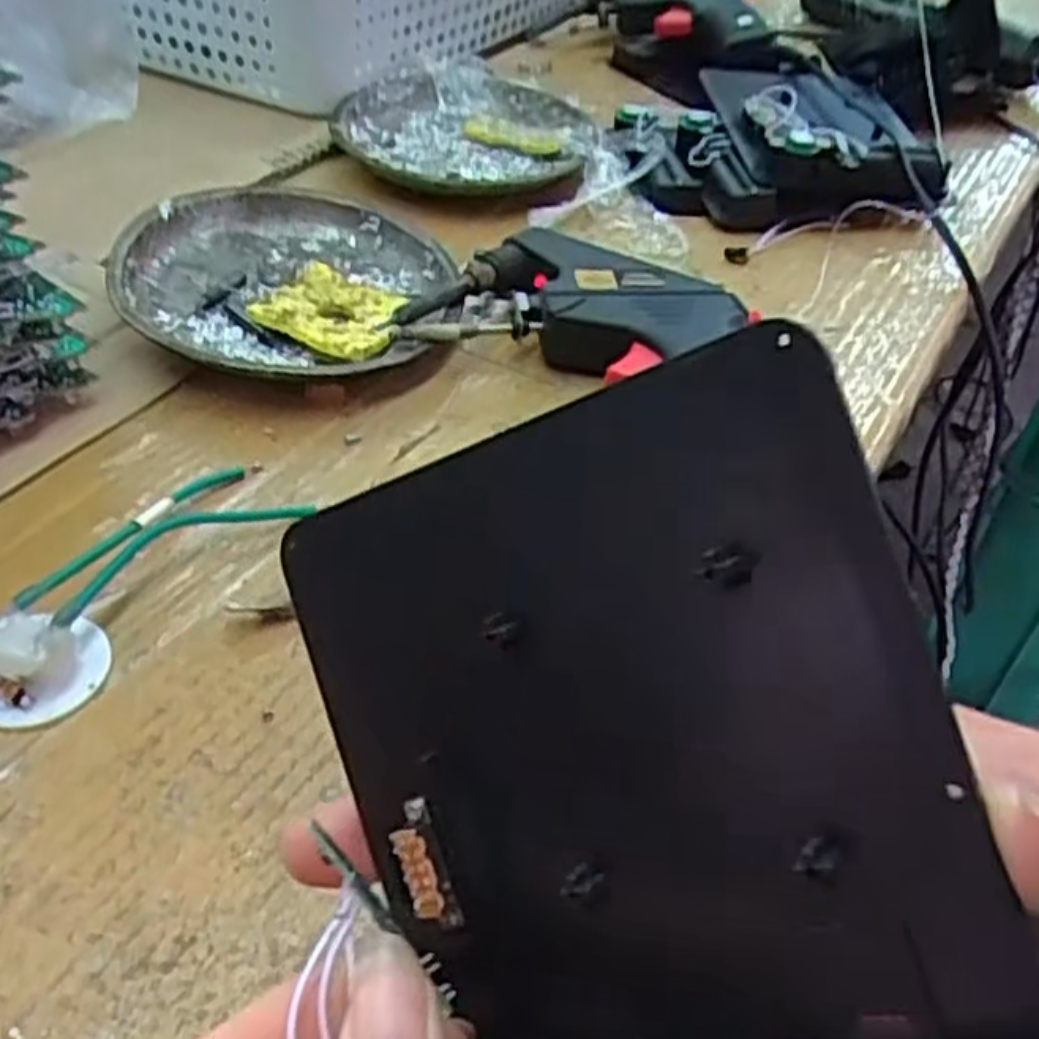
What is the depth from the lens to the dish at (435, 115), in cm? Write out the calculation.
Edge pixels: (328, 129), (598, 129)
Actual span parallel to the image plane ≈ 14.9 cm
Apparent span = 598 - 328 = 270 px
Focal length ≈ 1040 px
Distance = focal length · actual span / apparent span = 1040 · 14.9 / 270 = 57.4 cm
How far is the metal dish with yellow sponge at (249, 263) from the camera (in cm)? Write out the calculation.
Edge pixels: (105, 283), (426, 348)
Actual span parallel to the image plane ≈ 14.2 cm
Apparent span = √((426 - 105)² + (348 - 283)²) = 328 px
Distance = focal length · actual span / apparent span = 1040 · 14.2 / 328 = 45.0 cm
